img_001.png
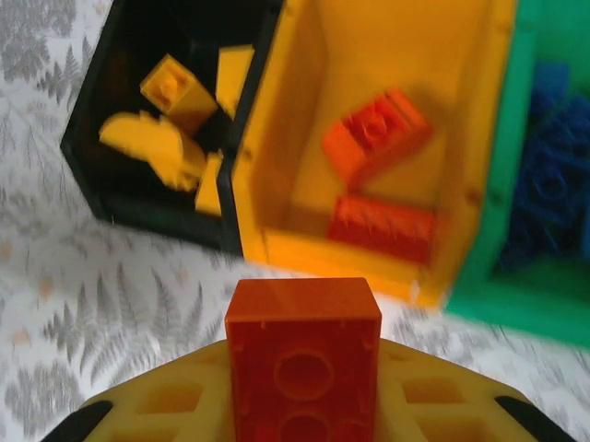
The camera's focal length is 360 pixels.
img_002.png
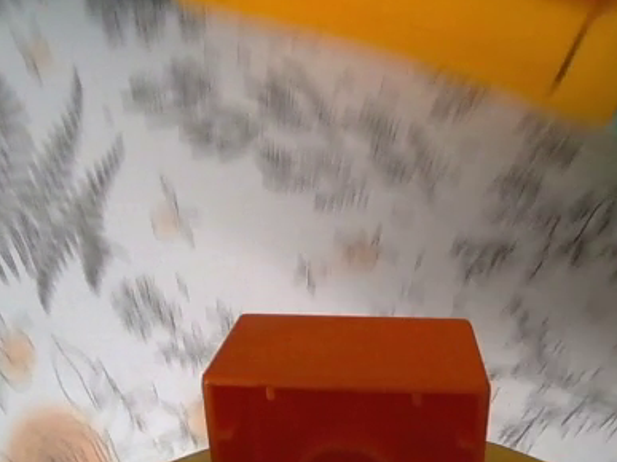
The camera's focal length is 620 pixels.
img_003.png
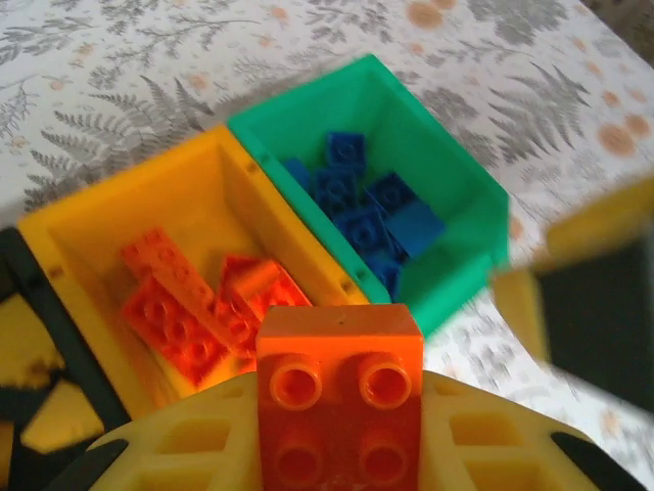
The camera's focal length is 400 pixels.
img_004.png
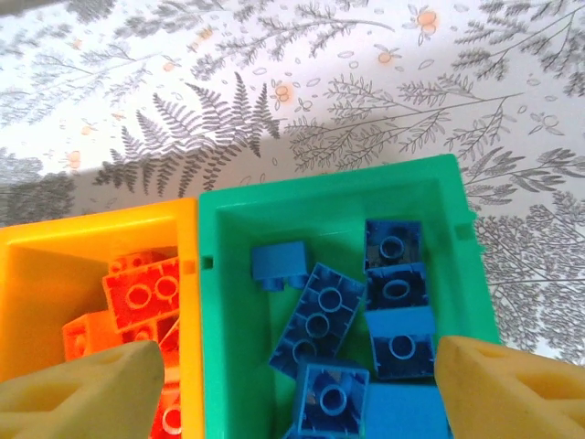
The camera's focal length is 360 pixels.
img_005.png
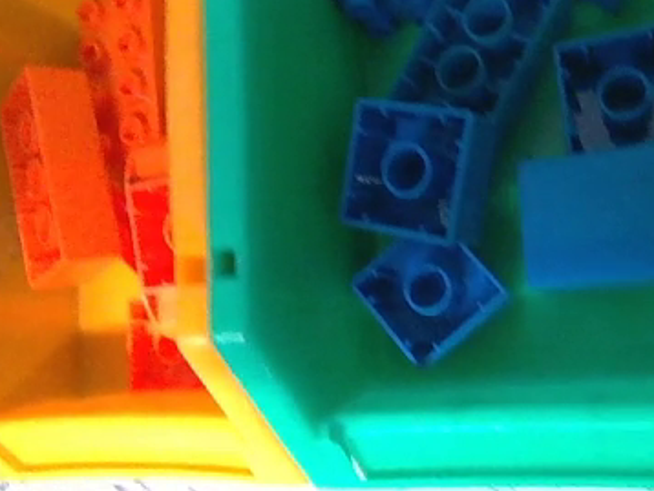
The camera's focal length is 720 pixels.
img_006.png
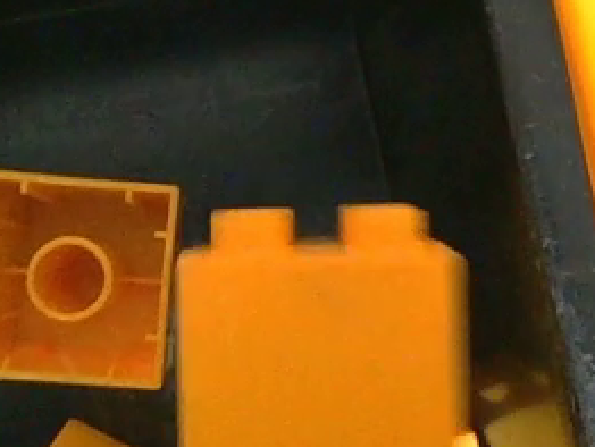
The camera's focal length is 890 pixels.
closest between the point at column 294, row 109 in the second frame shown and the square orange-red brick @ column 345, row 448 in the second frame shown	square orange-red brick @ column 345, row 448 in the second frame shown
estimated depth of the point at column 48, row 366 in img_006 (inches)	5.5
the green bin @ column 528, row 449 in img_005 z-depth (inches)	6.4
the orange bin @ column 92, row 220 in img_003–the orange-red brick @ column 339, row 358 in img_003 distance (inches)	7.8
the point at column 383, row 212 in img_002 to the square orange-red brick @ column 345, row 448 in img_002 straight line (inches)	5.0
